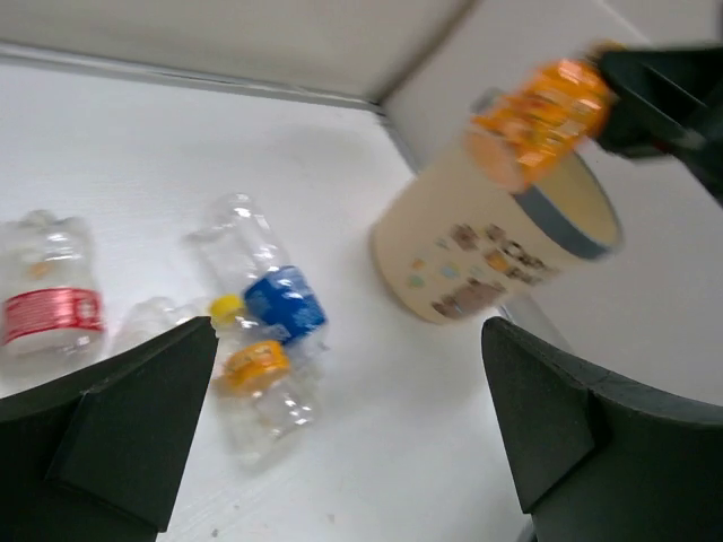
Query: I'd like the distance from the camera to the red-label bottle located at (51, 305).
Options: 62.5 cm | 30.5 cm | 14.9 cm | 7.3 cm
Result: 30.5 cm
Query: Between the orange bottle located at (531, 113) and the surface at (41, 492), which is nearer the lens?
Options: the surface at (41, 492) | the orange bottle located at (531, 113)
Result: the surface at (41, 492)
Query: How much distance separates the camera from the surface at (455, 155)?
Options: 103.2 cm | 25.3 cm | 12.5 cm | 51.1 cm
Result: 51.1 cm
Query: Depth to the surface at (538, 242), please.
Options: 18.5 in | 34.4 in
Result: 18.5 in
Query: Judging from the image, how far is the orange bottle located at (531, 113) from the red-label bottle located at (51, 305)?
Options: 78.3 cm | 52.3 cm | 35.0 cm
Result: 35.0 cm
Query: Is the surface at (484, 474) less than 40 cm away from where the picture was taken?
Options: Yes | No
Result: No
